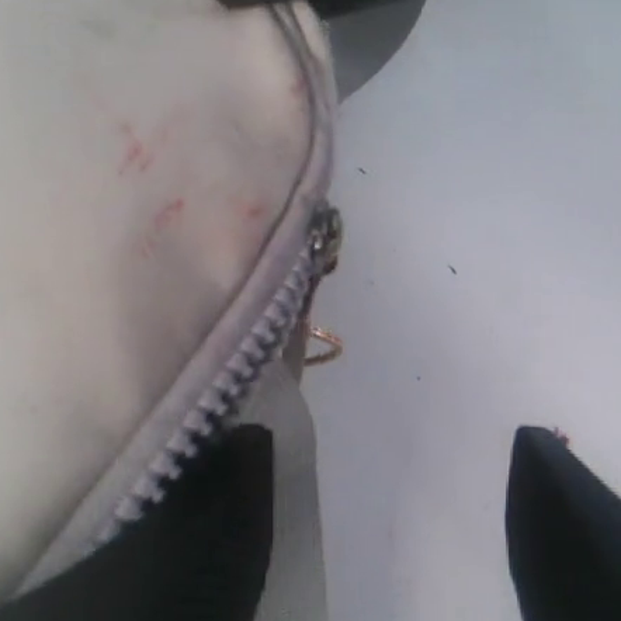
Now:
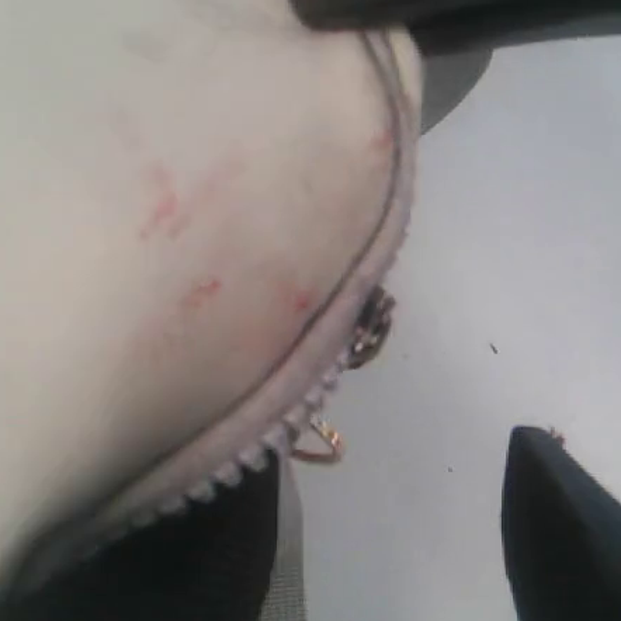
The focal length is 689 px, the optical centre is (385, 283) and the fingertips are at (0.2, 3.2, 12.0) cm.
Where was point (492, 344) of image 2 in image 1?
[451, 265]
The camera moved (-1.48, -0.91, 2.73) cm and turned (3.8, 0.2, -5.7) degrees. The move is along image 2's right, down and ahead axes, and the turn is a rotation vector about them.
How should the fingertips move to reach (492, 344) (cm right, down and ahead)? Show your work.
Same point in image 1: (451, 265)
Lens distortion: small
Without the rotation = (451, 265) rotated by (-3.8, -0.2, 5.7) degrees = (448, 317)
Shift in x = 448 − 492 = -44 px
Pixels from centre = 448 − 385 = 63 px
Depth = (focal length × move right − pixels from centre × move ahead) / shift = (689 × (-1.48) − 63 × 2.73) / (-44) = (-1019.72 − 171.99) / (-44) = -1191.71 / (-44) = 27.1 cm
Right of the camera = (x − centre x) × depth / focal length = (492 − 385) × 27.1 / 689 = 4.2 cm
Down from the camera = (y − centre y) × depth / focal length = (344 − 283) × 27.1 / 689 = 2.4 cm
From the fingertips = (right, down, depth) − fingertips = (4.2, 2.4, 27.1) − (0.2, 3.2, 12.0) = (4.0, -0.8, 15.1) cm
Between the fingers? no
